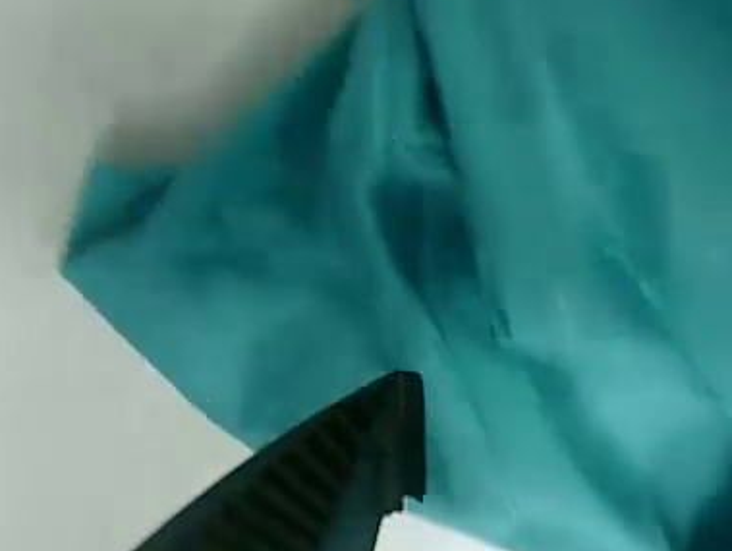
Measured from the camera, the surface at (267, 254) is 15.3 centimetres away.
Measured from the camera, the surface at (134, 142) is 15.6 centimetres away.
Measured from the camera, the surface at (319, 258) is 15.2 centimetres away.
